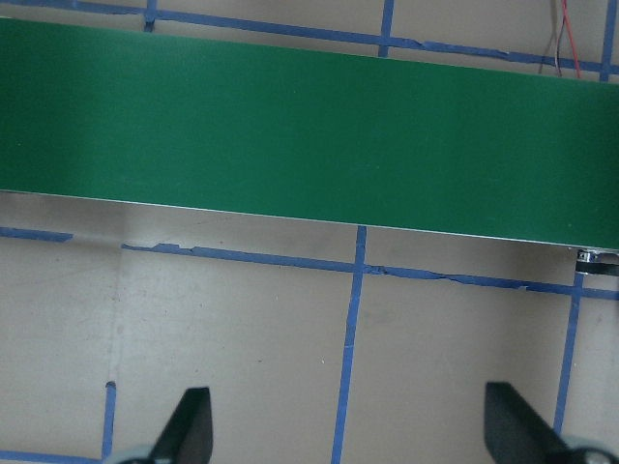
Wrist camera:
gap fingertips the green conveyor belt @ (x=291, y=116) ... 0.292 m
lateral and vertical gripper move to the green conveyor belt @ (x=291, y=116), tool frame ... 0.030 m to the left; 0.133 m up
